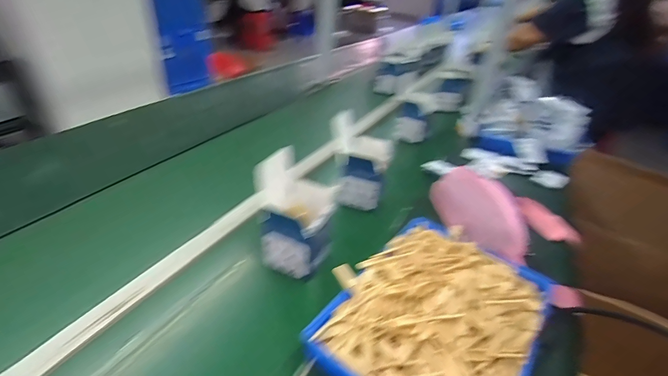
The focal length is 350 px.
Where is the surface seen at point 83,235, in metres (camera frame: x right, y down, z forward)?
(-0.525, 0.098, 0.733)

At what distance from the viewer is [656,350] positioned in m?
0.77

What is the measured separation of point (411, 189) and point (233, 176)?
1.631ft

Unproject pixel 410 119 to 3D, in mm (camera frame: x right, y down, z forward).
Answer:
(211, -190, 965)

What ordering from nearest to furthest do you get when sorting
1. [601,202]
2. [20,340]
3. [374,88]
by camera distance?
[20,340]
[601,202]
[374,88]

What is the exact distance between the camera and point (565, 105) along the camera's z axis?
0.96 metres

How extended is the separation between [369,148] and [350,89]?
1.952 ft

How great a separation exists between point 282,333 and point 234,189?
383mm

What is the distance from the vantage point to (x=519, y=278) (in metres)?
0.53

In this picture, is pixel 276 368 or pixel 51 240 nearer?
pixel 276 368

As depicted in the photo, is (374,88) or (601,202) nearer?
(601,202)

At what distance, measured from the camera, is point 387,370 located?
0.41 metres

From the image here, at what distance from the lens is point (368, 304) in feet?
1.53

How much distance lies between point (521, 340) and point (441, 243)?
7.07 inches

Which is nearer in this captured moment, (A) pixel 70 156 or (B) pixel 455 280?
(B) pixel 455 280

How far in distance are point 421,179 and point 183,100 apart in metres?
0.69

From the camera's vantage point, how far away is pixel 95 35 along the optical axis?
6.275ft

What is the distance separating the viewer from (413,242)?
562 mm

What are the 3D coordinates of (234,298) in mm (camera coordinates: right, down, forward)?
(-166, 183, 581)

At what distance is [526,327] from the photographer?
1.488 feet

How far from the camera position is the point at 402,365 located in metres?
0.41

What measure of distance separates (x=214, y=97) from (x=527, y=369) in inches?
39.36

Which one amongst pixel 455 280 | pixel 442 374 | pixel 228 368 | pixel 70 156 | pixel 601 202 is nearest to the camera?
pixel 442 374
